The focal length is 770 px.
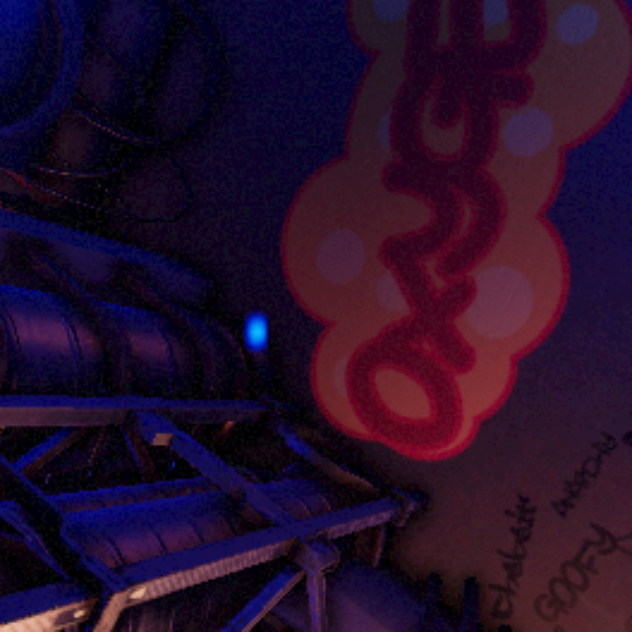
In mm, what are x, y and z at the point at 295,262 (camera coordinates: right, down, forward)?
(-255, -627, 11012)

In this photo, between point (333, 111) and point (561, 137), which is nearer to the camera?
point (561, 137)

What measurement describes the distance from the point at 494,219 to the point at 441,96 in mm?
1696

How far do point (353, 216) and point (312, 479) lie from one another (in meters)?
3.64

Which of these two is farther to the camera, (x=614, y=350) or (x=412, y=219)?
(x=412, y=219)

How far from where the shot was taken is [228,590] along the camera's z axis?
645cm

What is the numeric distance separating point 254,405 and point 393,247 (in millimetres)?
2752

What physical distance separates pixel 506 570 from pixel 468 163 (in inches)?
200

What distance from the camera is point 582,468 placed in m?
8.82

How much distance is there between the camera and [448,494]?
9.55 m

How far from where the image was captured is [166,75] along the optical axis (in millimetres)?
12390

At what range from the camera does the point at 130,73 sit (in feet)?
39.6

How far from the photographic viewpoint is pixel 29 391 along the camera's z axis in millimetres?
7100

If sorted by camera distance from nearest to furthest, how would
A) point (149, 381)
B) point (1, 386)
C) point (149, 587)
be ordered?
point (149, 587) < point (1, 386) < point (149, 381)

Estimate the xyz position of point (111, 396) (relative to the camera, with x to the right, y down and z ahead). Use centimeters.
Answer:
(-200, 85, 767)

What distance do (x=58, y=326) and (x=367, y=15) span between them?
5.97 meters

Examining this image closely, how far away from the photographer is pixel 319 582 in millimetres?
7038

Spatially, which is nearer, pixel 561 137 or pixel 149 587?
pixel 149 587

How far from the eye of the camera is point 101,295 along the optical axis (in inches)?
392

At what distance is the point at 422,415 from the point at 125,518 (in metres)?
4.82

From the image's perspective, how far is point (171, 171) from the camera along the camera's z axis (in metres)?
12.2

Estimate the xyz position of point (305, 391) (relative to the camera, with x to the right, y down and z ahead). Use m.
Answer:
(-0.14, 1.12, 10.71)

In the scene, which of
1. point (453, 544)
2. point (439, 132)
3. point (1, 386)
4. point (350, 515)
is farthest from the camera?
point (439, 132)
